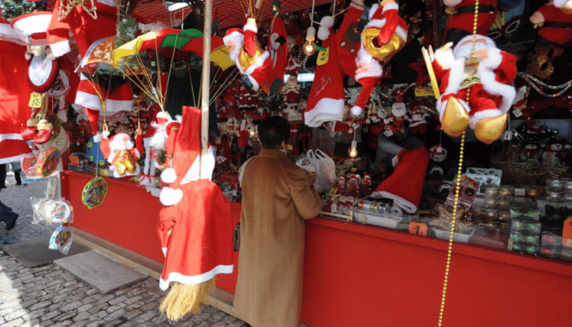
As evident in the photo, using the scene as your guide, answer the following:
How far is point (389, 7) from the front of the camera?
1.74 metres

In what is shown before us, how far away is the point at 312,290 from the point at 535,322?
5.07 ft

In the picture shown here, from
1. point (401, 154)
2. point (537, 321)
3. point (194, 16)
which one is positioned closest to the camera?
point (537, 321)

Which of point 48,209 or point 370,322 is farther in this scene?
point 48,209

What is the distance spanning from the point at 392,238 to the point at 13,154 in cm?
410

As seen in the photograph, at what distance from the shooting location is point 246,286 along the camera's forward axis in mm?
2716

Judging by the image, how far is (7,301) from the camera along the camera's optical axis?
3.51 meters

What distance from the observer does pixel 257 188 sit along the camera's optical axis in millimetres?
2571

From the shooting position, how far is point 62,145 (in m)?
3.68

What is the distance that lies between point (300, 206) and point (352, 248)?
2.15 feet

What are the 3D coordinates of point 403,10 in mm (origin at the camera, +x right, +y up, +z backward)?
(1131, 1494, -3417)

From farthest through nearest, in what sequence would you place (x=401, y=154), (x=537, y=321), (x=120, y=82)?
1. (x=401, y=154)
2. (x=120, y=82)
3. (x=537, y=321)

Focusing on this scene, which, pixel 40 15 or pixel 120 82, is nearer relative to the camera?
pixel 40 15

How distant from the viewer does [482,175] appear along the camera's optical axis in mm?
3368

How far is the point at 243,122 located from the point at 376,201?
2785 mm

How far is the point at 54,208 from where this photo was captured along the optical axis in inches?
138

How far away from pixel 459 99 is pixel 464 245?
4.43 feet

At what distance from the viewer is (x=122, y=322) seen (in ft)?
10.6

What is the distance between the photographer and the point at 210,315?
136 inches

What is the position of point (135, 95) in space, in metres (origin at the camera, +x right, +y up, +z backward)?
(-1.73, 0.78, -3.77)

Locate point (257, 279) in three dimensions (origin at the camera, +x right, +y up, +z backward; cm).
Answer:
(-23, -89, -261)

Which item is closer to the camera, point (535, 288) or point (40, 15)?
point (535, 288)

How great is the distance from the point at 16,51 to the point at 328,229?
385 centimetres
